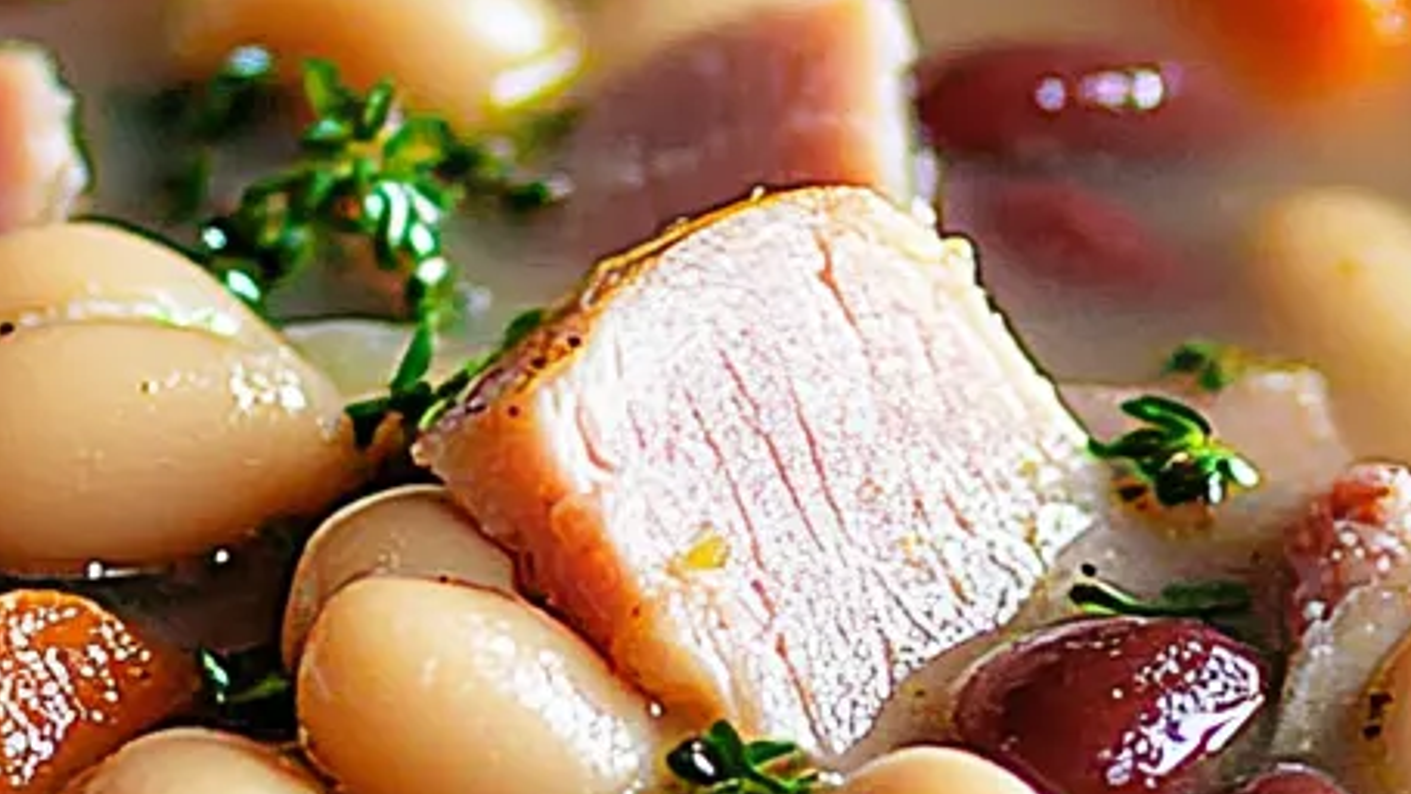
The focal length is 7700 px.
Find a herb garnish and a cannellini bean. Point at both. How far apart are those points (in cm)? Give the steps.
Herb garnish: at (345, 184), depth ≈ 30.2 cm
Cannellini bean: at (122, 445), depth ≈ 28.0 cm
Offset in the image plane ≈ 1.3 cm
Depth offset = 30.2 - 28.0 = 2.2 cm
Straight-line distance = √(offset in the image plane² + depth offset²) = √(1.3² + 2.2²) = 2.6 cm
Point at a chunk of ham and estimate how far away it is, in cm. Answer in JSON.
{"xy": [773, 463], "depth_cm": 27.6}
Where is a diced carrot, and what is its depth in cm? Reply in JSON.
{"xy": [23, 702], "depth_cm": 27.3}
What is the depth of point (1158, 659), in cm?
27.1
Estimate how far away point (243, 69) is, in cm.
31.3
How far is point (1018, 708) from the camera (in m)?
0.270
